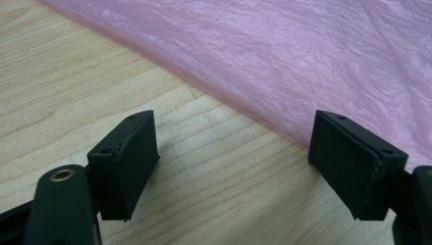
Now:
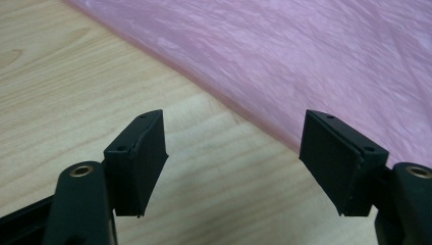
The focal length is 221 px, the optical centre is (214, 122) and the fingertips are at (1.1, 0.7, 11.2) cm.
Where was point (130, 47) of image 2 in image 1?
[76, 25]
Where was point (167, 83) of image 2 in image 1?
[117, 60]
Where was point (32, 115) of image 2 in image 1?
out of view
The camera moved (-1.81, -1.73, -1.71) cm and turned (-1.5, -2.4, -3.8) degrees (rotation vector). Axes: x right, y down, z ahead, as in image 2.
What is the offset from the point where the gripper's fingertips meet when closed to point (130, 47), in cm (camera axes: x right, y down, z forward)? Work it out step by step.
In image 1: (76, 25)
Lens distortion: small
Without the rotation = (76, 25) rotated by (1.5, 2.4, 3.8) degrees = (94, 12)
Shift in x = 94 - 130 = -36 px
Pixels from centre = 94 - 214 = -120 px
Depth = (focal length * move right - pixels from centre * move ahead) / shift = (221 * (-1.81) - (-120) * (-1.71)) / (-36) = (-400.01 - 205.2) / (-36) = -605.21 / (-36) = 16.8 cm
Right of the camera = (x - centre x) * depth / focal length = (130 - 214) * 16.8 / 221 = -6.4 cm
Down from the camera = (y - centre y) * depth / focal length = (47 - 122) * 16.8 / 221 = -5.7 cm
From the fingertips = (right, down, depth) - fingertips = (-6.4, -5.7, 16.8) - (1.1, 0.7, 11.2) = (-7.5, -6.4, 5.6) cm
Between the fingers? no
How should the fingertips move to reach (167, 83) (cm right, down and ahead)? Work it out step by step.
In image 1: (117, 60)
Lens distortion: small
Without the rotation = (117, 60) rotated by (1.5, 2.4, 3.8) degrees = (132, 49)
Shift in x = 132 - 167 = -35 px
Pixels from centre = 132 - 214 = -82 px
Depth = (focal length * move right - pixels from centre * move ahead) / shift = (221 * (-1.81) - (-82) * (-1.71)) / (-35) = (-400.01 - 140.22) / (-35) = -540.23 / (-35) = 15.4 cm
Right of the camera = (x - centre x) * depth / focal length = (167 - 214) * 15.4 / 221 = -3.3 cm
Down from the camera = (y - centre y) * depth / focal length = (83 - 122) * 15.4 / 221 = -2.7 cm
From the fingertips = (right, down, depth) - fingertips = (-3.3, -2.7, 15.4) - (1.1, 0.7, 11.2) = (-4.4, -3.4, 4.2) cm
Between the fingers? no
